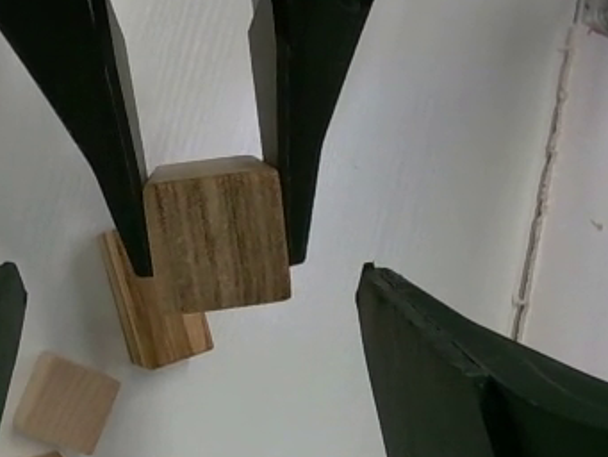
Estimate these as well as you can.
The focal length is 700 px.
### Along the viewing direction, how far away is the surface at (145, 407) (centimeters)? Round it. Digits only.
30

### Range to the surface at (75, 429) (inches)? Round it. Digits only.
10

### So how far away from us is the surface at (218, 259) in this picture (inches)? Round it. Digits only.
6

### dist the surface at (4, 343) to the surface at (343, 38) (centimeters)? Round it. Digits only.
9

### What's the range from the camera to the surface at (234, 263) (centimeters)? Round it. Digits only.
15

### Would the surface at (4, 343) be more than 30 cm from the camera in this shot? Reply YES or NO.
NO

